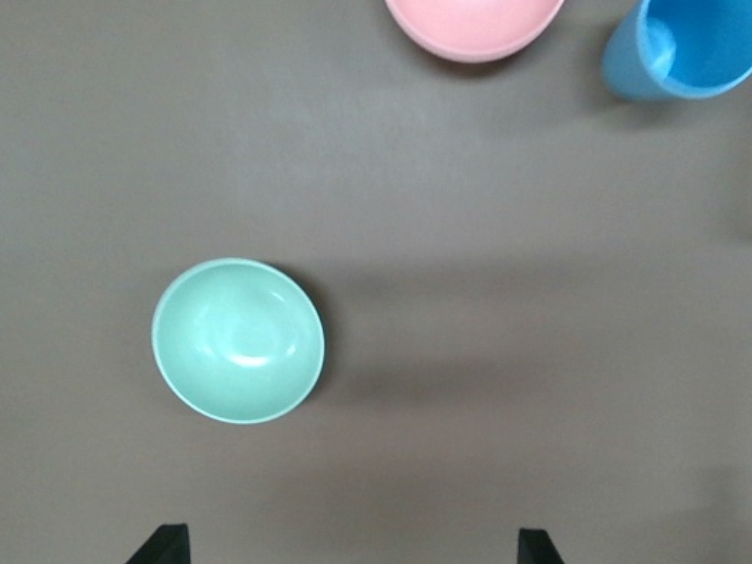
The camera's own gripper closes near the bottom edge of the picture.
the green bowl at pixel (236, 328) sideways distance from gripper - 12.3 centimeters to the left.
gripper tip distance to the tall blue cup - 43.3 centimeters.
end effector tip to the pink bowl at pixel (460, 25) distance - 38.8 centimeters.
gripper line to the green bowl at pixel (236, 328), vertical (wrist cam) - 3.0 centimeters up.
forward gripper travel left to the green bowl at pixel (236, 328) - 32.4 centimeters.
